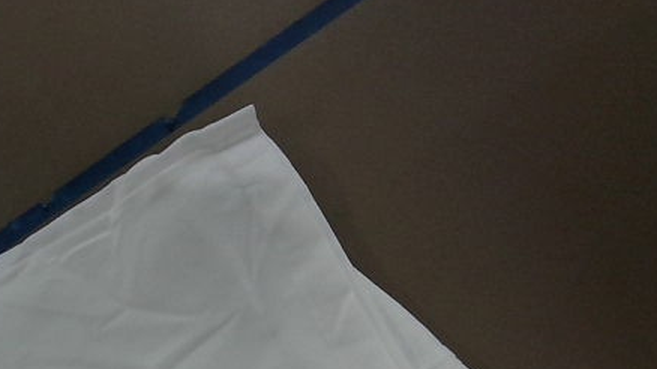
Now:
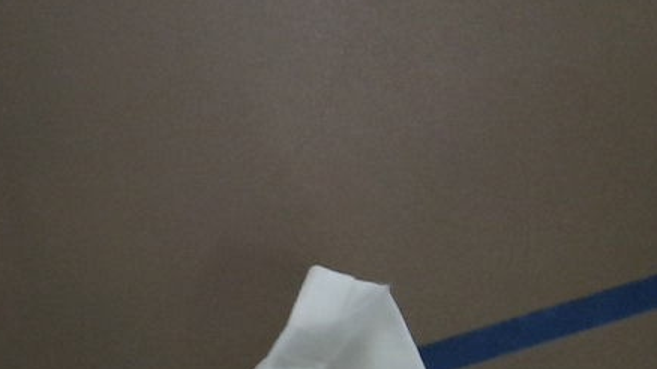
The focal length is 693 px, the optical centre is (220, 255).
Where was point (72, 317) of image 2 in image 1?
[1, 135]
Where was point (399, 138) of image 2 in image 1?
out of view
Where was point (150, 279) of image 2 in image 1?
[38, 99]
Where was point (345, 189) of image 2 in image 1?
[137, 5]
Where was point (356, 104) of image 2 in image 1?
out of view
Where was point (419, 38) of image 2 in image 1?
out of view
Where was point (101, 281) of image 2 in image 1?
[11, 109]
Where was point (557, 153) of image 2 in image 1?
out of view
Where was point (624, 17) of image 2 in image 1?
out of view
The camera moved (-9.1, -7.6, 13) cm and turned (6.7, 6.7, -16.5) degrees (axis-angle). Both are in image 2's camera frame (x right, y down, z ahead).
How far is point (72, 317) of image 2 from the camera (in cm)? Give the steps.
Same point in image 1: (1, 135)
Lens distortion: small
Without the rotation = (1, 135) rotated by (-6.7, -6.7, 16.5) degrees = (-52, 143)
Shift in y = 143 - 317 = -174 px
Pixels from centre = 143 - 255 = -112 px
Depth = (focal length * move down - pixels from centre * move ahead) / shift = (693 * (-7.6) - (-112) * 13) / (-174) = (-5266.8 - (-1456)) / (-174) = -3810.8 / (-174) = 21.9 cm
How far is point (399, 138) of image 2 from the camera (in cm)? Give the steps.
Same point in image 1: out of view, so can't triangulate
Depth by eye ≈ 22.6 cm
